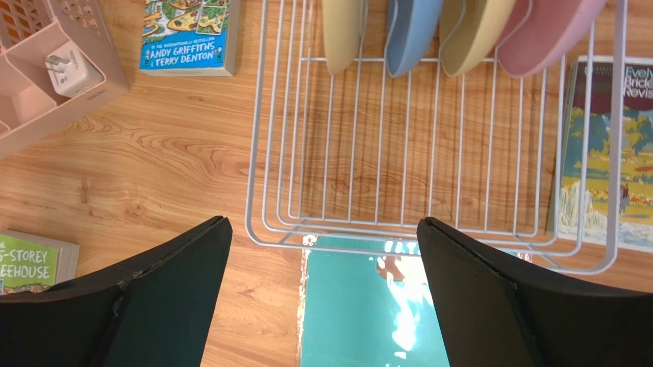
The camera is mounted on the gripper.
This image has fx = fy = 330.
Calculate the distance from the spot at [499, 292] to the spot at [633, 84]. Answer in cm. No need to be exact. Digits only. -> 40
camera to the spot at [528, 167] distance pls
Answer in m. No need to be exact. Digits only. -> 0.37
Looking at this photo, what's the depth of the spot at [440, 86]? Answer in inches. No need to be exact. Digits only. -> 16
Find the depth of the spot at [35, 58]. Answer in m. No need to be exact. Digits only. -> 0.42
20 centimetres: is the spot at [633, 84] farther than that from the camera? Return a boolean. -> True
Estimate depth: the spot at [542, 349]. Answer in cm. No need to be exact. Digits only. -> 6
